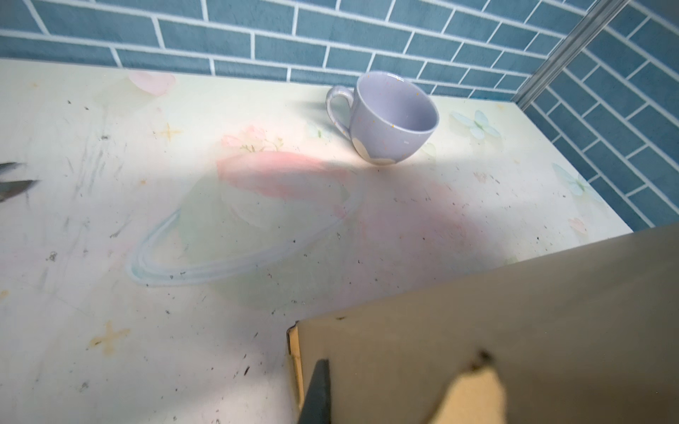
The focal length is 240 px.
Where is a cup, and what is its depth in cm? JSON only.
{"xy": [394, 113], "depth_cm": 36.8}
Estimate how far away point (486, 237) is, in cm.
34.7
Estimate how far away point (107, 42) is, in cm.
31.7
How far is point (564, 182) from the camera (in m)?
0.497
